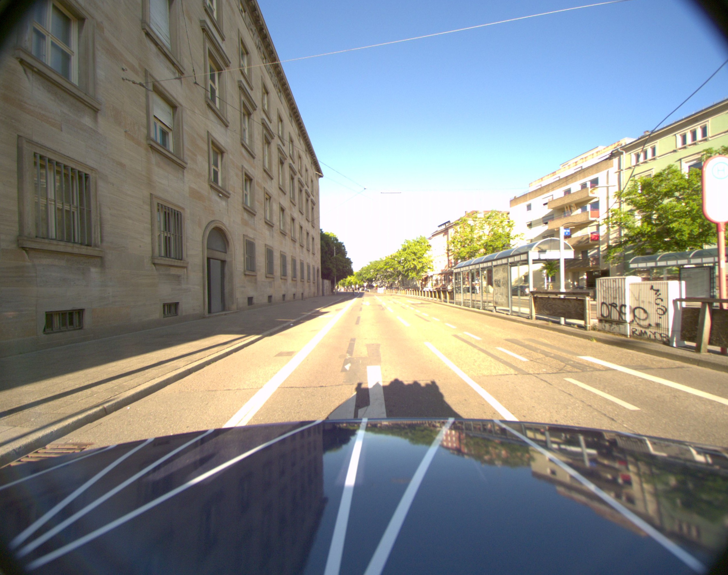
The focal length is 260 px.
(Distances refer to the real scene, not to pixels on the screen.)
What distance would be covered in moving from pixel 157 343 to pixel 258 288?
410 inches

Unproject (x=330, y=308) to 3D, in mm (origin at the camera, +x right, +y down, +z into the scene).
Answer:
(-2759, 1478, 20469)

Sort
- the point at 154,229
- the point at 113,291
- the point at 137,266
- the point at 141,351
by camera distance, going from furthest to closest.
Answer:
the point at 154,229 > the point at 137,266 > the point at 113,291 > the point at 141,351

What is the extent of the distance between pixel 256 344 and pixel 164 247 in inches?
213

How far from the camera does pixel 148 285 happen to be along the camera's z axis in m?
8.73

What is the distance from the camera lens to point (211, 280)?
12663 mm

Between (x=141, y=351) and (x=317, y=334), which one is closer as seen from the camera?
(x=141, y=351)

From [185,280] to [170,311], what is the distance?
54.1 inches

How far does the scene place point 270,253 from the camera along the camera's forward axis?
1964 centimetres

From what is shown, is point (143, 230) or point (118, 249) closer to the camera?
point (118, 249)

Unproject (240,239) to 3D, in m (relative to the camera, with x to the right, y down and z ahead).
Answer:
(-7.42, -3.02, 15.16)

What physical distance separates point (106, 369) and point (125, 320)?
3.55 m

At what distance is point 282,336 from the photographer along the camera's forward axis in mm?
9216

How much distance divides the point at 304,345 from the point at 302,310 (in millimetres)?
10745

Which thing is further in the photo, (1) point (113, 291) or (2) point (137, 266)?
(2) point (137, 266)

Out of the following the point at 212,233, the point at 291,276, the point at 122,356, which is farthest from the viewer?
the point at 291,276

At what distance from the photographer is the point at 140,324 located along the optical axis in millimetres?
8378

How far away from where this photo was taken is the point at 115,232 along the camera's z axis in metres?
7.65

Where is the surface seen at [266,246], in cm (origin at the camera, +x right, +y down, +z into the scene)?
(-730, -322, 1892)

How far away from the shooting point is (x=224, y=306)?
552 inches

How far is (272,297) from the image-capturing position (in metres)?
20.1

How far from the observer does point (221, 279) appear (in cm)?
1389

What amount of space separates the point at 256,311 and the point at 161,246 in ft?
25.3
